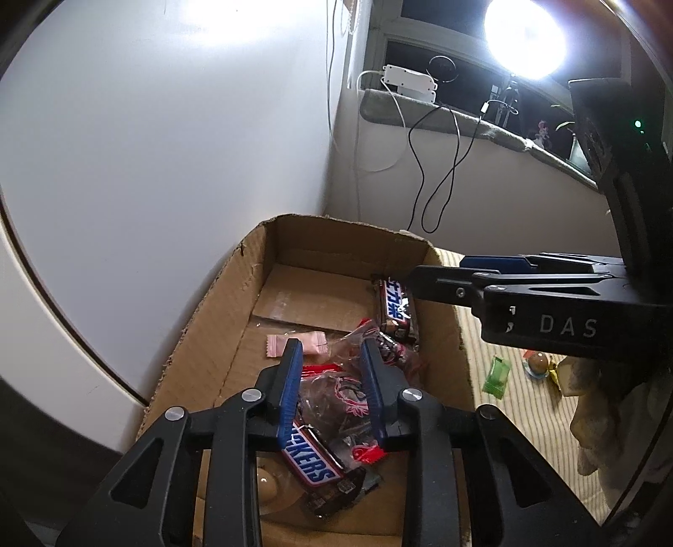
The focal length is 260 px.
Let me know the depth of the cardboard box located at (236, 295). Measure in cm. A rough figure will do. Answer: It's about 20 cm away.
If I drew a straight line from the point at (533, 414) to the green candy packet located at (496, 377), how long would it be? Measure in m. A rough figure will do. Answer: Approximately 0.06 m.
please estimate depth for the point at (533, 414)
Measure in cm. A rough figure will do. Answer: 17 cm.
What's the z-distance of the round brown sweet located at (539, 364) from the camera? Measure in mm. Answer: 196 mm or so.
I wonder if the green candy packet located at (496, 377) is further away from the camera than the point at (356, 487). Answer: Yes.
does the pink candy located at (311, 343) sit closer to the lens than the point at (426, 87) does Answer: Yes.
